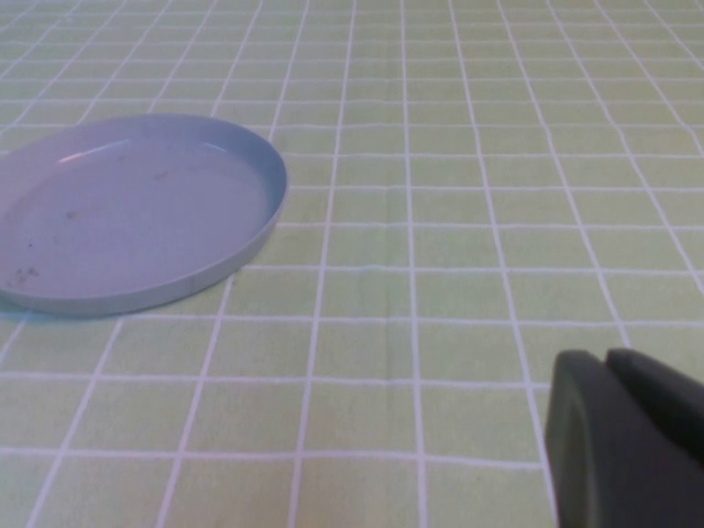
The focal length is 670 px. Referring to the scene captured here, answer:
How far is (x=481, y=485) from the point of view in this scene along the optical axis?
10.52 inches

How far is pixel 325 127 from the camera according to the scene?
506 millimetres

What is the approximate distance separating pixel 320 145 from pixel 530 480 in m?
0.294

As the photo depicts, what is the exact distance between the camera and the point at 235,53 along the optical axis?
0.621 meters

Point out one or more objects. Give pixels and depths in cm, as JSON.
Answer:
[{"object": "grey-blue plate", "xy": [133, 215], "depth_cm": 41.4}]

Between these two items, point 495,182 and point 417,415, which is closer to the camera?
point 417,415

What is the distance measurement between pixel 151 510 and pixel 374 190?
24.7 cm

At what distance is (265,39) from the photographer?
2.118 feet

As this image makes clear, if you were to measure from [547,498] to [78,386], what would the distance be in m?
0.211

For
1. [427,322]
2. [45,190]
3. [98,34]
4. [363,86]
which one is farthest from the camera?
[98,34]

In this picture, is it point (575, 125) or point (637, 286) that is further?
point (575, 125)

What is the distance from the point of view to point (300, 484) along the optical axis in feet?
0.882

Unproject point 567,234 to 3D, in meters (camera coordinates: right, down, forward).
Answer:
(0.127, -0.026, 0.394)

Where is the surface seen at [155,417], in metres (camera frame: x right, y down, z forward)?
(-0.086, 0.062, 0.297)

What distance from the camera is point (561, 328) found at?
1.097 ft

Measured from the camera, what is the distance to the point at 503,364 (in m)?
0.316

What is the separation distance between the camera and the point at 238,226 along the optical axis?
15.85 inches

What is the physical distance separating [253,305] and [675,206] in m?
0.265
